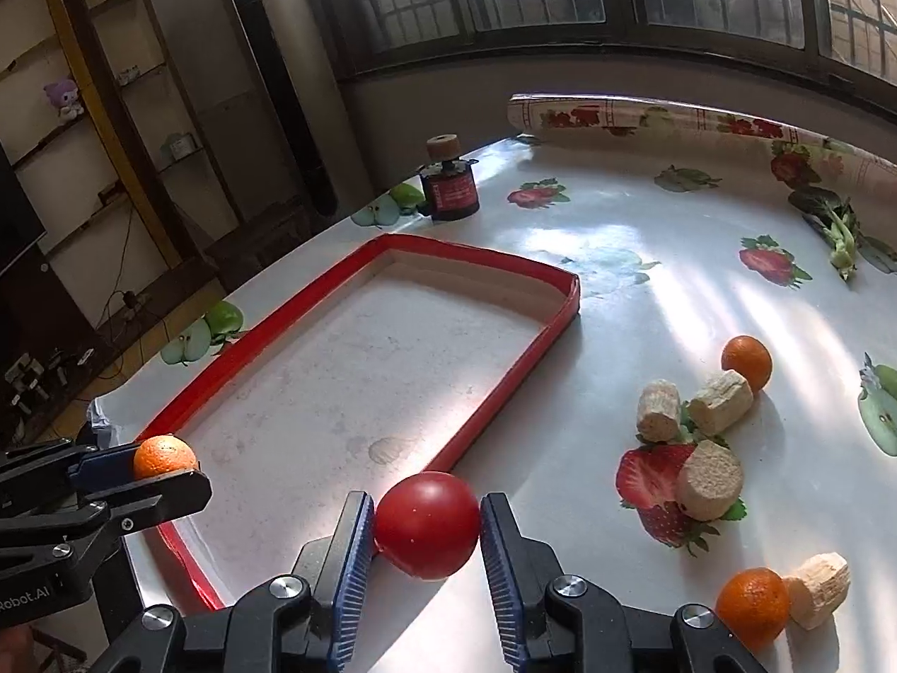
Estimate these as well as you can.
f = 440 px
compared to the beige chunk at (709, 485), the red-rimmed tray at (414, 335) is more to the left in this shot.
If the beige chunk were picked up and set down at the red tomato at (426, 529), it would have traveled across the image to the left.
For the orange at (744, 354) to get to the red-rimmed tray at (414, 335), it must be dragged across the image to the left.
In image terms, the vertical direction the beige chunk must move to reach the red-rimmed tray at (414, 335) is up.
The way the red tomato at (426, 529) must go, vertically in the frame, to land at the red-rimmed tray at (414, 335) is up.
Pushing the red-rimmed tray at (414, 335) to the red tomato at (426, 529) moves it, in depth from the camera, closer
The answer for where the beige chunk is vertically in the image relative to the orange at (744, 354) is down.
